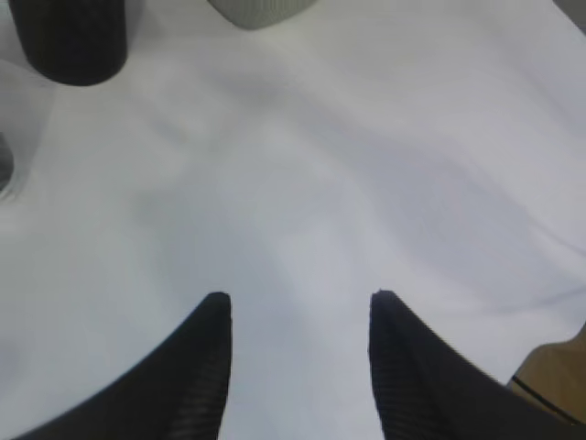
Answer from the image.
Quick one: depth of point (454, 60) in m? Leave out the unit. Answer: 0.545
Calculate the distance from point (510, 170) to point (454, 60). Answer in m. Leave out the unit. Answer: 0.150
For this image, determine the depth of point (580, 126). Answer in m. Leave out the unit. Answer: 0.577
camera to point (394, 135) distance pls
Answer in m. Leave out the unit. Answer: 0.465
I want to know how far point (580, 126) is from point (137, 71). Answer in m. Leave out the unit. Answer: 0.531
